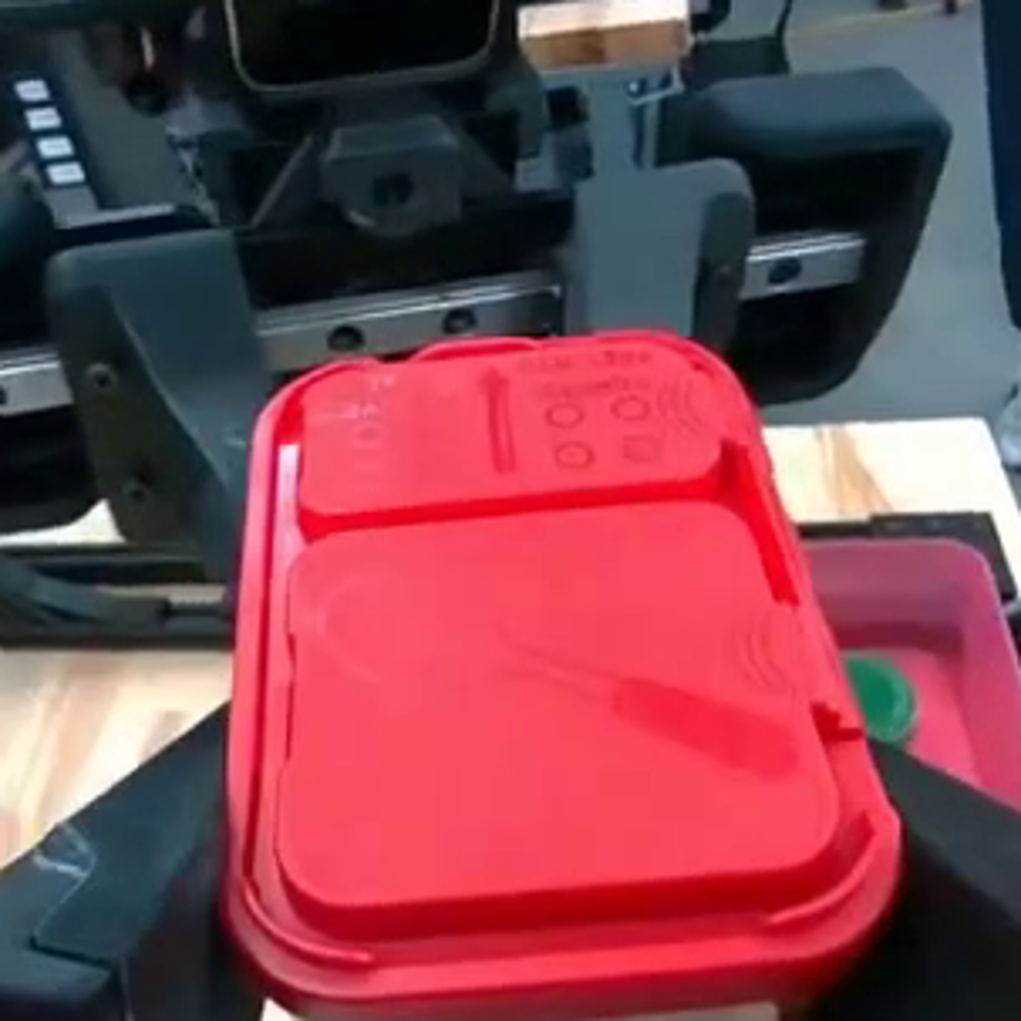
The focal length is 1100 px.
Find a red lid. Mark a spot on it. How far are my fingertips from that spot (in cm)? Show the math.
Where the fingertips would meet: at (535, 747), depth: about 10.9 cm
Red lid: at (564, 830), depth: about 7.1 cm
Forward = object depth - fingertip depth = 7.1 - 10.9 = -3.8 cm
Right of the fingertips: about -0.2 cm
Down from the fingertips: about -0.1 cm
Distance = sqrt(forward^2 + right^2 + down^2) = sqrt((-3.8)^2 + (-0.2)^2 + (-0.1)^2) = 3.8 cm
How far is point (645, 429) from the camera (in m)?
0.092
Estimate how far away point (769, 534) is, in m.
0.086
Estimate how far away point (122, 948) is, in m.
0.061
